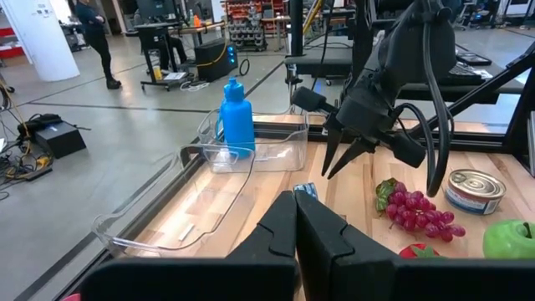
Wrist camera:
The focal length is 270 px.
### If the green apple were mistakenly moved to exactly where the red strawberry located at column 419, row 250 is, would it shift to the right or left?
Left

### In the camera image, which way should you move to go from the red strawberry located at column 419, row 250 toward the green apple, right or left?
Right

